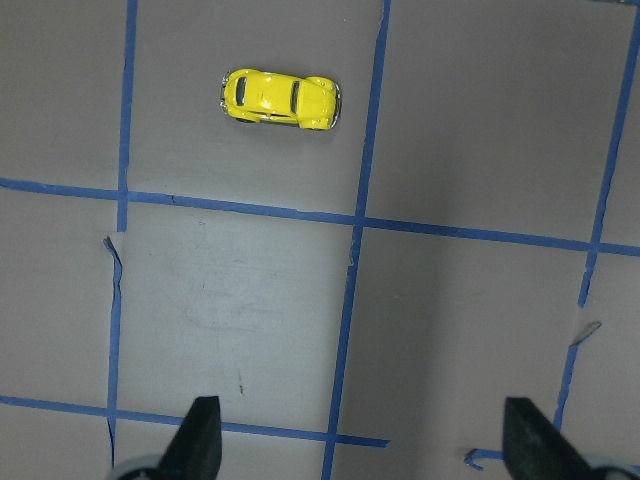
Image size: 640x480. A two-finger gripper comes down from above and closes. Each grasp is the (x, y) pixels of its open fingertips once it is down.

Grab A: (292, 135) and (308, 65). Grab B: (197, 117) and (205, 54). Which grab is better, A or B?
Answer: A

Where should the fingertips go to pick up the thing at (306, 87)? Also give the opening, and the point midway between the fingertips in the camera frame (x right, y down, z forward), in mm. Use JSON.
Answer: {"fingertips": [[277, 133], [283, 66]], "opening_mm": 63, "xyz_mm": [-42, -134, 447]}

